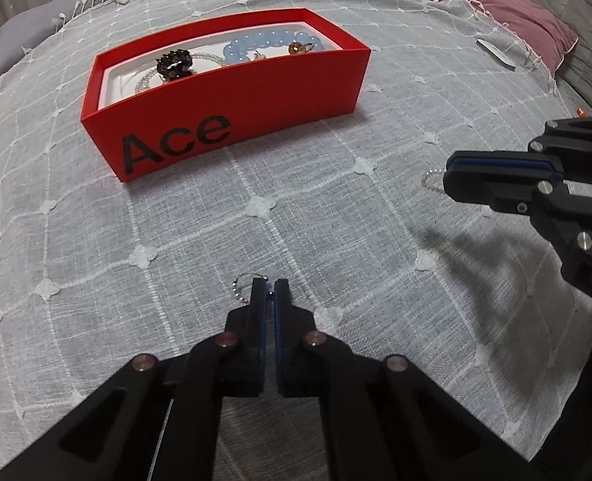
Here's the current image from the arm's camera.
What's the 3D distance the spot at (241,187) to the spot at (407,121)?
Approximately 5.7 in
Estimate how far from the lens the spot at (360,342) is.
Approximately 4.7 in
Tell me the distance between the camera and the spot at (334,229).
Approximately 5.6 in
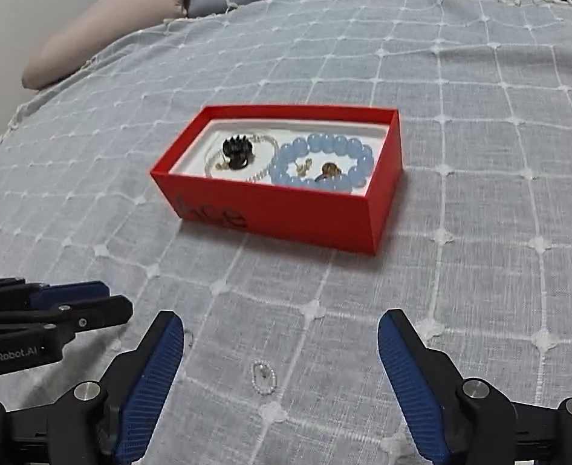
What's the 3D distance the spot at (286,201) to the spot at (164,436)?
Approximately 6.8 in
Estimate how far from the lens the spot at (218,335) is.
Approximately 9.5 in
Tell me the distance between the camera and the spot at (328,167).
Approximately 9.8 in
